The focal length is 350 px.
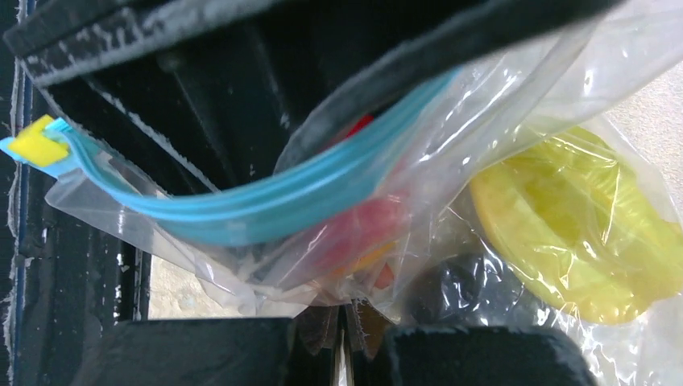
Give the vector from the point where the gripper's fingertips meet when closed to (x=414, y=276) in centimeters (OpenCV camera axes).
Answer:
(3.7, 0.4, 3.3)

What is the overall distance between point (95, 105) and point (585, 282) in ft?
0.600

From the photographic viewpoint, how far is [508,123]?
17.3cm

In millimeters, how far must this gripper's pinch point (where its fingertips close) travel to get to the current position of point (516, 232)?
82

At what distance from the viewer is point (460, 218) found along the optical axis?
17.9cm

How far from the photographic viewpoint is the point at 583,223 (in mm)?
155

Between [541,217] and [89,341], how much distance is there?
0.256 m

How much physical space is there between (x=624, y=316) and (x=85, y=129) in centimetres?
20.0

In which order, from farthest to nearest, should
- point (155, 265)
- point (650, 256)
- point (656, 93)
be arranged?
point (155, 265) → point (656, 93) → point (650, 256)

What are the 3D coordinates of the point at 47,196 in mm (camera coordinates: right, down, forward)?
(-167, -1, 193)

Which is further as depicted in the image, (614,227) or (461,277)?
(461,277)

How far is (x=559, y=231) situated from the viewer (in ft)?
0.516

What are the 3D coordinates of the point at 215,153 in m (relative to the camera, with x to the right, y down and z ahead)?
(-0.030, -0.010, 0.080)

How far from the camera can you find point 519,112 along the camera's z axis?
17.4 centimetres

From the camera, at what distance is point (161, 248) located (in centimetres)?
19.6

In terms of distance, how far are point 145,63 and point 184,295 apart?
0.165 meters

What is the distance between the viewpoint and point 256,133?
0.071 meters

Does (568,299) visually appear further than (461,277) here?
No

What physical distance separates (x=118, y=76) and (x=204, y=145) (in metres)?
0.021

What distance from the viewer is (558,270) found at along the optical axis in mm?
152

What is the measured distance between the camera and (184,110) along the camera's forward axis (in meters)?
0.073

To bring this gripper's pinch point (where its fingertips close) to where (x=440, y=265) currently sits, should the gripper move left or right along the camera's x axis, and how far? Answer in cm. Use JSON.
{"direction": "right", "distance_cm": 5.1}

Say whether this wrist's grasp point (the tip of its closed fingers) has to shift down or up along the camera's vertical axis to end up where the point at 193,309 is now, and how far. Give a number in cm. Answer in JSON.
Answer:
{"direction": "down", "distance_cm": 2.8}

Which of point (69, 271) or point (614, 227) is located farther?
point (69, 271)

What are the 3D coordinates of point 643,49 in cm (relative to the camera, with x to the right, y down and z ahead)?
(14.5, -7.3, 16.9)

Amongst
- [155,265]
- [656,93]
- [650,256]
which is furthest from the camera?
[155,265]

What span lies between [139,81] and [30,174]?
0.189 meters
